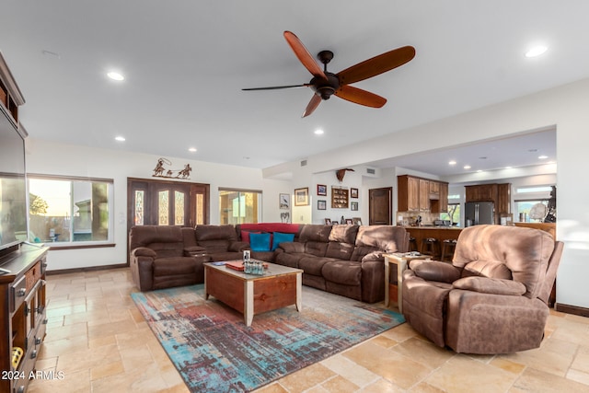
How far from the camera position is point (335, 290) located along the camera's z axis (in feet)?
13.1

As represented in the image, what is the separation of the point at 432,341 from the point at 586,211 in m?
2.36

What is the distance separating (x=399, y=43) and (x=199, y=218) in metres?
6.12

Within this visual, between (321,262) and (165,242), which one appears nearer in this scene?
(321,262)

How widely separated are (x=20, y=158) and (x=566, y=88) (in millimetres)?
5552

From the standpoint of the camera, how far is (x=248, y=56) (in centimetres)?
261

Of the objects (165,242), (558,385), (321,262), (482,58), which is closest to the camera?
(558,385)

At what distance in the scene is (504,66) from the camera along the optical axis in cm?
280

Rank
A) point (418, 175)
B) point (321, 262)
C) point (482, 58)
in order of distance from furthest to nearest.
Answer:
point (418, 175), point (321, 262), point (482, 58)

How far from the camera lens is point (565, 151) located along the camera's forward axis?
10.8 ft

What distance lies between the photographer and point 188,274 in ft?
14.7

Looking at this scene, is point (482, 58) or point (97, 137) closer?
point (482, 58)

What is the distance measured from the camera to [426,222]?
8.98 meters

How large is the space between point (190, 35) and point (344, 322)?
9.85 feet

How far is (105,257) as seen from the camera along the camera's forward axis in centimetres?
601

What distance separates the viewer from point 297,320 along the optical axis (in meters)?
3.02

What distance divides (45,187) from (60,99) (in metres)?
2.98

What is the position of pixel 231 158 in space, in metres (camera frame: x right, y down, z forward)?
(-1.54, -0.92, 6.99)

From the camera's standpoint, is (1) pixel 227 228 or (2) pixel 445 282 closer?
(2) pixel 445 282

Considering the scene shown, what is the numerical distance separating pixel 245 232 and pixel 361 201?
3.77 meters

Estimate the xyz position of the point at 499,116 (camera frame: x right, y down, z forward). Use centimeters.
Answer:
(267, -104, 373)

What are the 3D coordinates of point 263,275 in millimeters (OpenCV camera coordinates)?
(-330, 848, 3068)

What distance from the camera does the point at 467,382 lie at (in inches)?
75.5
